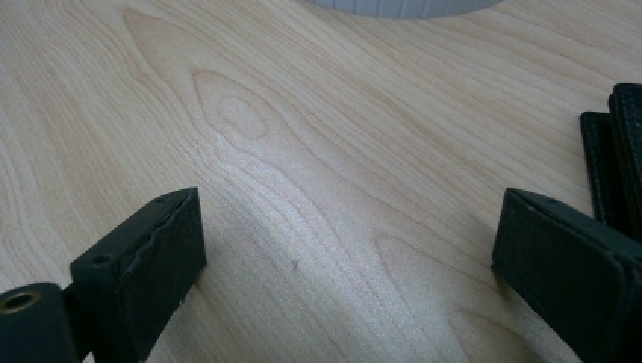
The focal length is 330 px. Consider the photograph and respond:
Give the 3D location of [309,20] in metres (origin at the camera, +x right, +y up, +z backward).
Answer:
(-0.004, 0.073, -0.147)

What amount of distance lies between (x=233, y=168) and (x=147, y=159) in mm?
30

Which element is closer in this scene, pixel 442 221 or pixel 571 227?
pixel 571 227

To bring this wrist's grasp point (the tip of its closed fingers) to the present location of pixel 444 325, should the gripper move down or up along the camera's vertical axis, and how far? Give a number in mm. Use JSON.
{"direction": "down", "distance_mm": 30}

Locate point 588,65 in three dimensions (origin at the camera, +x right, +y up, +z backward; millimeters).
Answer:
(109, 47, -133)

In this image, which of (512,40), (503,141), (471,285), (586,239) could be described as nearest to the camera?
(586,239)

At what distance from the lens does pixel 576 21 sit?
14.6 centimetres

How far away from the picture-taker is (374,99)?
12.5 centimetres

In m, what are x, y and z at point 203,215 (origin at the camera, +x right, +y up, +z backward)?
(-0.036, -0.010, -0.103)

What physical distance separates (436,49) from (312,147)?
0.236ft

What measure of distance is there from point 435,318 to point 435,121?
6.8 cm

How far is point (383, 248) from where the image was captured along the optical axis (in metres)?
0.097

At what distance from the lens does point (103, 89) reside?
0.127 metres

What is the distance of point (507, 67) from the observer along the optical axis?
13.2 centimetres

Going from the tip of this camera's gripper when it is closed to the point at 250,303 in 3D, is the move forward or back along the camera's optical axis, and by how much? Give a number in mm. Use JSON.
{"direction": "back", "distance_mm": 22}

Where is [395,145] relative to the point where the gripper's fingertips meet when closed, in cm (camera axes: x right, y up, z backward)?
(1.8, 2.1, -0.2)

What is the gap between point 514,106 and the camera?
123 mm

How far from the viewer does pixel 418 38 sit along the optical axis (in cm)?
14.1

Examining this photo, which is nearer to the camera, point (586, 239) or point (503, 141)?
point (586, 239)

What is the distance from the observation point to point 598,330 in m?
0.060

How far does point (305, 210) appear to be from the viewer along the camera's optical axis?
10.3 centimetres

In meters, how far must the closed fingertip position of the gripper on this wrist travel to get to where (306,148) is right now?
0.024

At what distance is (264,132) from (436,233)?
67 mm

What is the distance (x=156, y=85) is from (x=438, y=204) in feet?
0.374

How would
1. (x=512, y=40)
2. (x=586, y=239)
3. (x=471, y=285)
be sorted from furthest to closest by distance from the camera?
(x=512, y=40), (x=471, y=285), (x=586, y=239)

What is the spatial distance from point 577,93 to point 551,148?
0.105 ft
